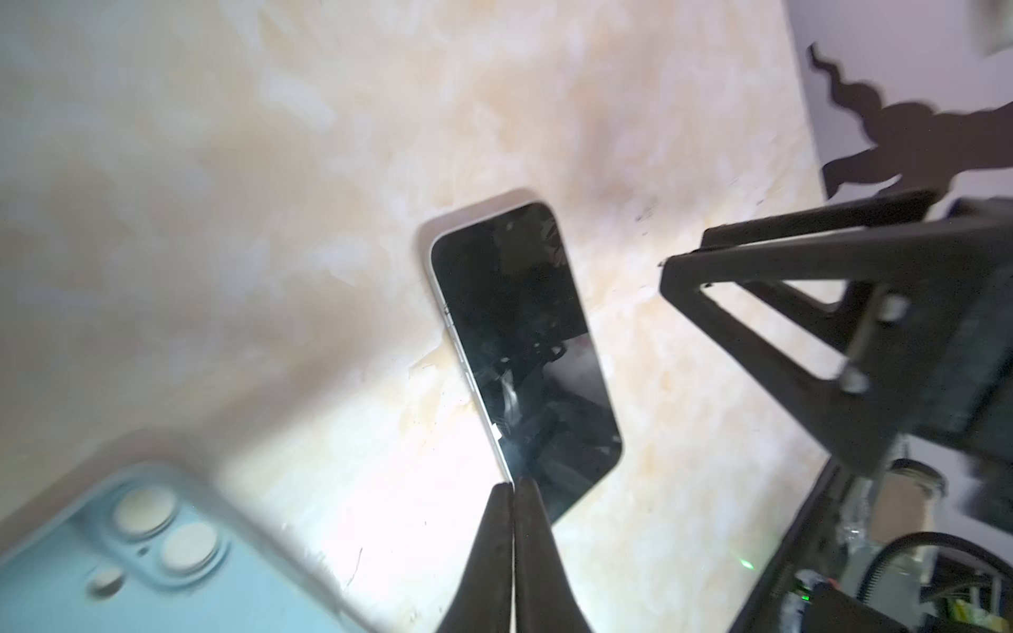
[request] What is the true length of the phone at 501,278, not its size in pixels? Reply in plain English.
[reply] In the real world, the longest dimension of the phone at 501,278 is about 15.2 cm.
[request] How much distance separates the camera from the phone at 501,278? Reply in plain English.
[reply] The camera depth at the phone at 501,278 is 16.6 cm.
